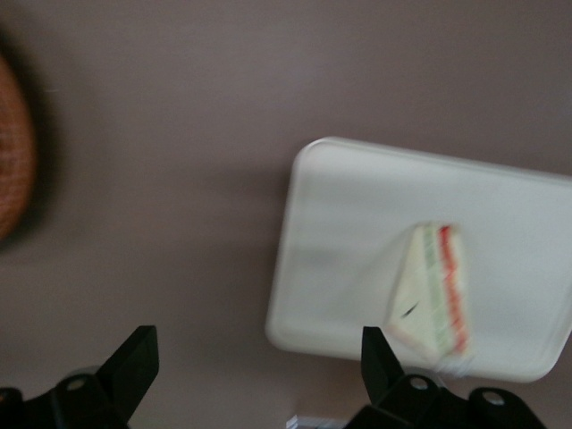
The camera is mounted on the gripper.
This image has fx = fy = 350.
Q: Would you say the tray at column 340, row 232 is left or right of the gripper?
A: right
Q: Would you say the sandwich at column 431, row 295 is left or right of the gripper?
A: right
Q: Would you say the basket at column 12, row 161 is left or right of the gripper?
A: left
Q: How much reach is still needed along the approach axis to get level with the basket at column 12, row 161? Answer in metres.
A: 0.184 metres
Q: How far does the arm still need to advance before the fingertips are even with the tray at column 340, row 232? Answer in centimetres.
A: 24.3 centimetres
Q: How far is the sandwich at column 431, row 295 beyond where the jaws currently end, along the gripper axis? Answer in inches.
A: 8.1 inches
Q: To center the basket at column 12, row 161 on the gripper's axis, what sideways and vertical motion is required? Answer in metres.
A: left 0.251 metres, up 0.079 metres
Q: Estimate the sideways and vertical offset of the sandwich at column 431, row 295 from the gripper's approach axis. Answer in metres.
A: right 0.170 metres, down 0.067 metres
